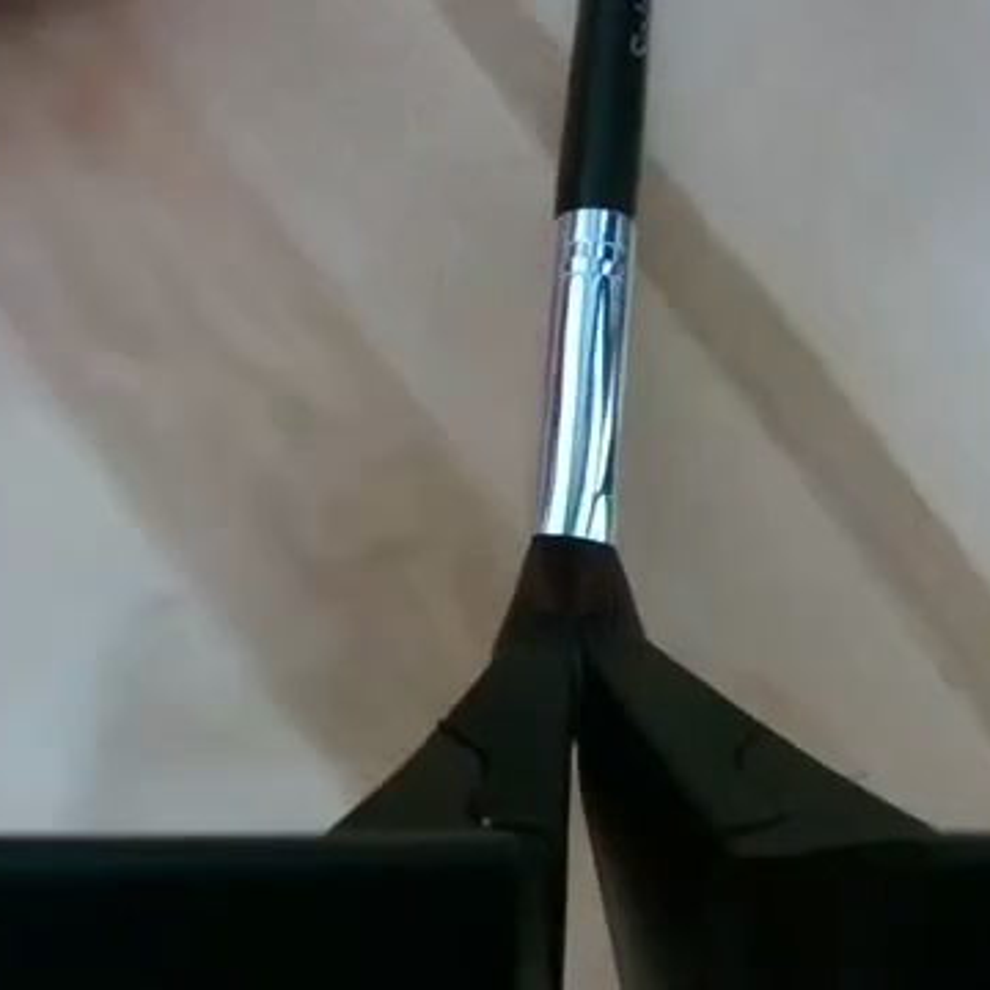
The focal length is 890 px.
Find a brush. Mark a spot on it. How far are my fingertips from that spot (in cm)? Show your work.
Where the fingertips would meet: at (580, 660), depth ≈ 11.0 cm
Brush: at (581, 413), depth ≈ 12.3 cm
Forward = object depth - fingertip depth = 12.3 - 11.0 = 1.3 cm
Right of the fingertips ≈ 0.1 cm
Down from the fingertips ≈ -3.2 cm
Distance = √(forward² + right² + down²) = √(1.3² + 0.1² + (-3.2)²) = 3.5 cm
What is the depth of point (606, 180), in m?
0.135
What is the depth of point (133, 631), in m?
0.140
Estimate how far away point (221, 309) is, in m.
0.146
